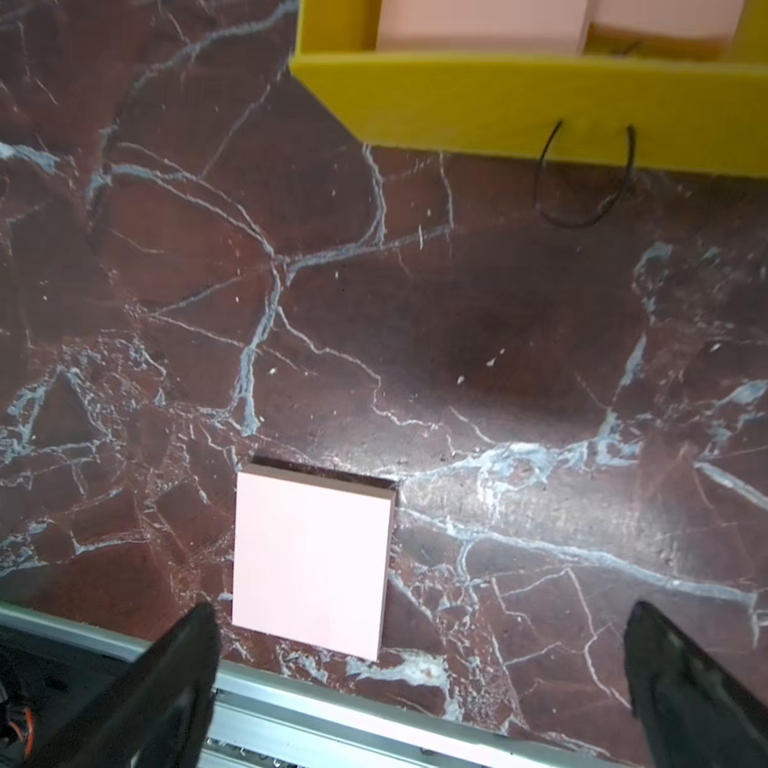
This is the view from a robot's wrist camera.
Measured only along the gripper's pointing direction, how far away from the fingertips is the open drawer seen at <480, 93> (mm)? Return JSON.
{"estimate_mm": 89}
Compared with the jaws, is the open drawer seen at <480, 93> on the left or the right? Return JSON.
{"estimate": "right"}
